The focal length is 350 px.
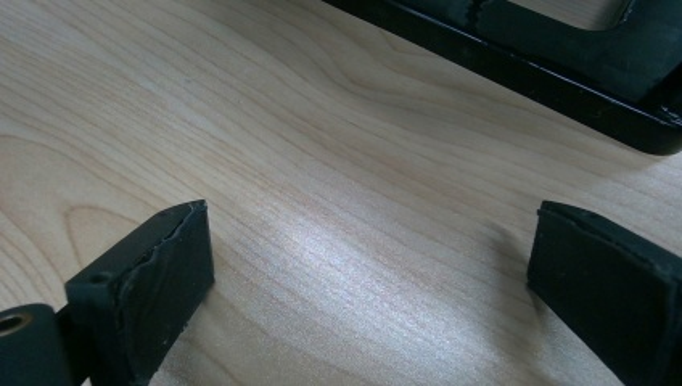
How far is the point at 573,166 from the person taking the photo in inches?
4.57

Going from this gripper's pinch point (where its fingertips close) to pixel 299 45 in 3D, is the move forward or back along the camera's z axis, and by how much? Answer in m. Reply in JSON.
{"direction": "forward", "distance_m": 0.031}

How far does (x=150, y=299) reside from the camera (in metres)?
0.061

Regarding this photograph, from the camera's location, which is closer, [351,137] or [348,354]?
[348,354]

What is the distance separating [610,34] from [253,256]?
0.145 metres

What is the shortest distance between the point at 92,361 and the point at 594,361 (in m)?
0.112

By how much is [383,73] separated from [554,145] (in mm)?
66

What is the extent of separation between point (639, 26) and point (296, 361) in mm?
162

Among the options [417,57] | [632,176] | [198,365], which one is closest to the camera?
[198,365]

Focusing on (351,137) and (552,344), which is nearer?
(552,344)

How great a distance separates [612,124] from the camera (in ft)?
0.386

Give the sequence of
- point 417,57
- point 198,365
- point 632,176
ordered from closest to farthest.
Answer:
point 198,365
point 632,176
point 417,57

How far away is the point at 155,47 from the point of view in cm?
14.3

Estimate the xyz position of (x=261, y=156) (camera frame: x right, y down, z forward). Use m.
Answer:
(-0.027, -0.012, 0.119)

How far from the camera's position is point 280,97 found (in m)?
0.131

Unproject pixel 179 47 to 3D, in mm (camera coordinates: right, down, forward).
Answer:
(-66, -60, 143)

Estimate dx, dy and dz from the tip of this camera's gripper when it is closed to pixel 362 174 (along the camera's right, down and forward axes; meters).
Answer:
(-0.002, -0.013, 0.003)

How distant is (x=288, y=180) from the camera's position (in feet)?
0.375

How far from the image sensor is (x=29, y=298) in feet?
0.318

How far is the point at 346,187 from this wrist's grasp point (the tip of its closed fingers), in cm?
1.1

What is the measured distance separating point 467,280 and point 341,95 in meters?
0.078

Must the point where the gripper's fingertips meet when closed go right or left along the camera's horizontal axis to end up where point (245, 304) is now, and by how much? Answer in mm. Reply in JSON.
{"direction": "left", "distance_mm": 35}

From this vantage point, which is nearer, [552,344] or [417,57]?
[552,344]

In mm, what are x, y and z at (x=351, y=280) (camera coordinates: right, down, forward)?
(3, 25, 99)

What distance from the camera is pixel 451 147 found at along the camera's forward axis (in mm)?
120

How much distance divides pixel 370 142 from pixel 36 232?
0.357ft

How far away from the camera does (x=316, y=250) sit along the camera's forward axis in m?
0.104
